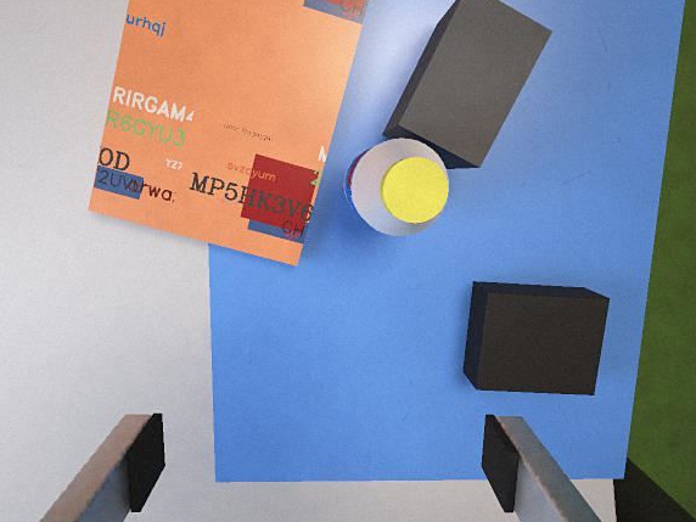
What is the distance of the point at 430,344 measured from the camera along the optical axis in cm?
39.3

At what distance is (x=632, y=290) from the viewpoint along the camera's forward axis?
395 millimetres

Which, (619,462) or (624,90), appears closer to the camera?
(624,90)

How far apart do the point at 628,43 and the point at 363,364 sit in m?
0.298

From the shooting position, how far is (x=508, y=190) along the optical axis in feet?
1.235

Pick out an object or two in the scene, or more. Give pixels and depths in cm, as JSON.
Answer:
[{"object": "block", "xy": [467, 78], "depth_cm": 28.8}, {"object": "bottle", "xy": [399, 187], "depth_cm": 23.5}, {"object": "box", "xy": [534, 338], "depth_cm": 35.9}, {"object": "book", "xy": [228, 105], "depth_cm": 34.1}]

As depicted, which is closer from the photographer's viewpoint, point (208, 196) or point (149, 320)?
point (208, 196)

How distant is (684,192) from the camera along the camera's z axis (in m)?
1.329

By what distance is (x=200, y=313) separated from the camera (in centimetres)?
38.0

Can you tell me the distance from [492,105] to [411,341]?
0.183m

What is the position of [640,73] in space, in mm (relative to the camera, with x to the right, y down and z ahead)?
(207, -133, 368)

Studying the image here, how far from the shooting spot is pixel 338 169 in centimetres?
36.7

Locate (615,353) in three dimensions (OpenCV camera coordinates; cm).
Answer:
(20.9, 7.3, 40.3)

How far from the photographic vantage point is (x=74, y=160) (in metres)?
0.357

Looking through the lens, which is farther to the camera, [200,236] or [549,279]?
[549,279]

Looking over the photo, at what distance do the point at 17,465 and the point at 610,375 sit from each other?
471 millimetres

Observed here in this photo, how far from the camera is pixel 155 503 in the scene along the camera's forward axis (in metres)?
0.404

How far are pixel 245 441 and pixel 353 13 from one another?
1.051 feet
